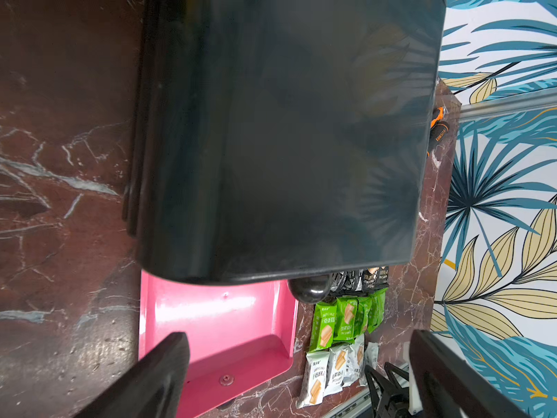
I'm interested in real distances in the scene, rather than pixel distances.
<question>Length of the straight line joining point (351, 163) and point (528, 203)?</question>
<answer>A straight line from point (351, 163) to point (528, 203) would be 759 mm long.</answer>
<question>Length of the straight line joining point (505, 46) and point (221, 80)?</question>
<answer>A straight line from point (505, 46) to point (221, 80) would be 669 mm long.</answer>
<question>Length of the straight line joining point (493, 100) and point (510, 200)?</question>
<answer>A straight line from point (493, 100) to point (510, 200) would be 276 mm long.</answer>
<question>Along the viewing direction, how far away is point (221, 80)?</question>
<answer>The distance from the camera to point (221, 80) is 91 mm.</answer>
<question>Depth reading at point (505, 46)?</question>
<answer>Point (505, 46) has a depth from the camera of 447 mm.</answer>
